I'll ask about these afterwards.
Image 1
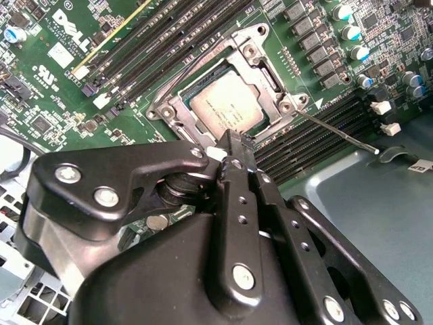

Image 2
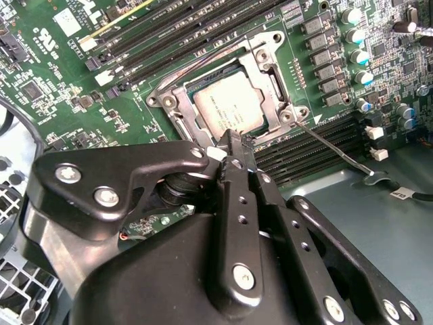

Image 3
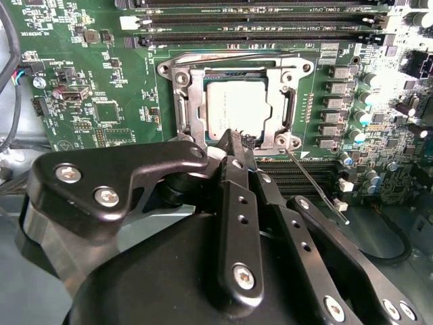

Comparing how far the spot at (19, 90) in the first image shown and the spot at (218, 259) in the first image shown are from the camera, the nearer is the spot at (218, 259) in the first image shown.
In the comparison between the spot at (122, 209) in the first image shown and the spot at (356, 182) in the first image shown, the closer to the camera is the spot at (122, 209) in the first image shown.
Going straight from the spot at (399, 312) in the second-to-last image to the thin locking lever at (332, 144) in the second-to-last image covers 149 mm.
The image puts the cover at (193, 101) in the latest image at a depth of 181 mm.
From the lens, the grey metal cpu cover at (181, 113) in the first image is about 189 mm away.
